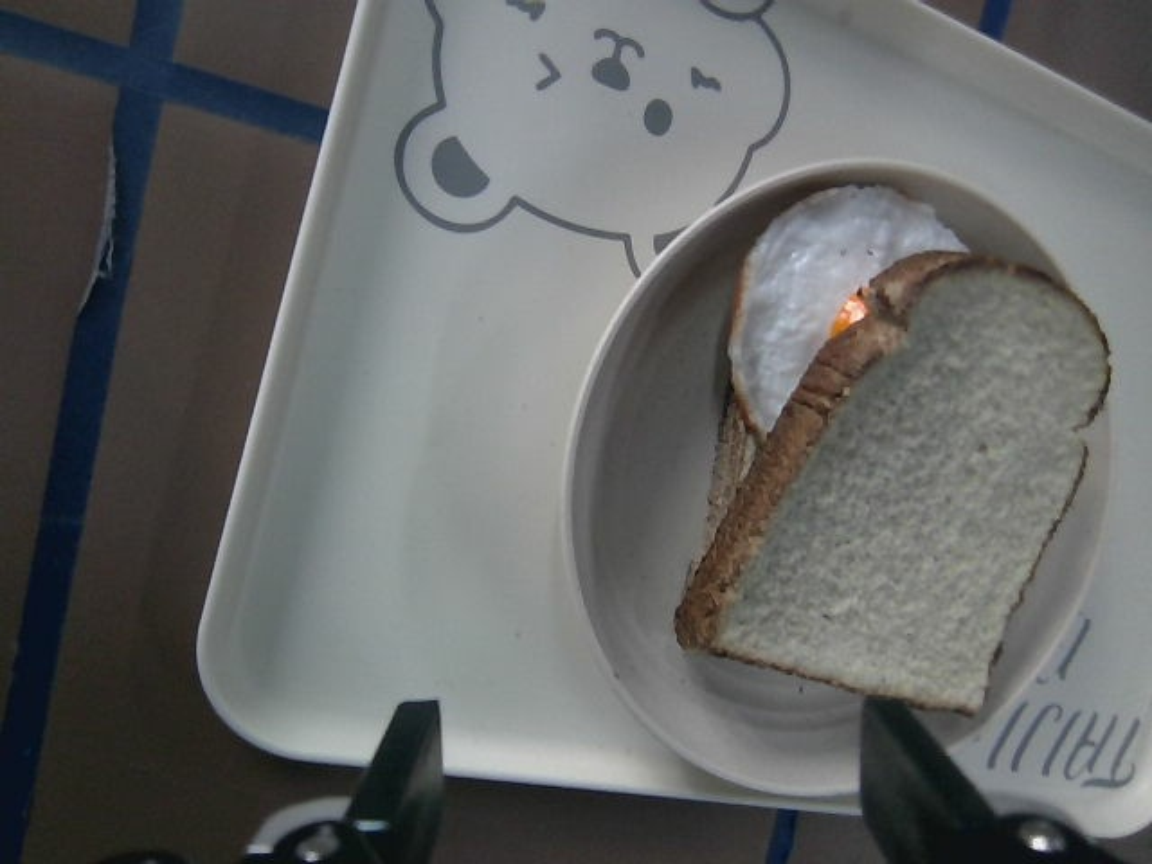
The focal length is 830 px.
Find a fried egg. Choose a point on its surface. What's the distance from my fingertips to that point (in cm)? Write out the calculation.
Where the fingertips would meet: at (645, 734), depth ≈ 16.0 cm
Fried egg: at (821, 251), depth ≈ 24.4 cm
Ahead = object depth − fingertip depth = 24.4 − 16.0 = 8.4 cm
Right of the fingertips ≈ 5.8 cm
Down from the fingertips ≈ -11.1 cm
Straight-line distance = √(ahead² + right² + down²) = √(8.4² + 5.8² + (-11.1)²) = 15.1 cm
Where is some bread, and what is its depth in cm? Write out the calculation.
Pixel: (886, 526)
Opposite edges: (814, 678), (997, 261)
Size in the image = √((997 − 814)² + (678 − 261)²) = 455 px
True size ≈ 13.0 cm
Depth = focal length × true size ÷ size in the image = 830 × 13.0 ÷ 455 = 23.7 cm
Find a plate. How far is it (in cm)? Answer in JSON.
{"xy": [778, 733], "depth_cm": 28.7}
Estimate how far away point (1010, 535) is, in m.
0.262
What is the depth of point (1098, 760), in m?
0.337
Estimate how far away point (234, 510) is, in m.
0.216
